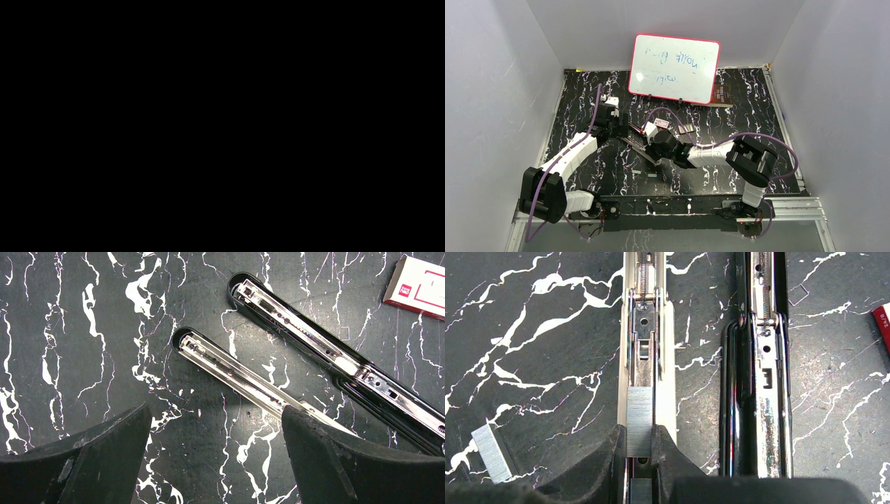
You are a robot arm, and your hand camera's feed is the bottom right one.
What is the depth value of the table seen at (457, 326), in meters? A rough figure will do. 0.20m
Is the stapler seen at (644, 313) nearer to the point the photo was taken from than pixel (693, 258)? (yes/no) yes
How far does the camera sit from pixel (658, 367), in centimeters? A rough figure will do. 17cm
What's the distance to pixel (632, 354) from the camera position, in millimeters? 169mm
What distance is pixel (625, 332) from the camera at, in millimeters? 175mm
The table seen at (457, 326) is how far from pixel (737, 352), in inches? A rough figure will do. 7in
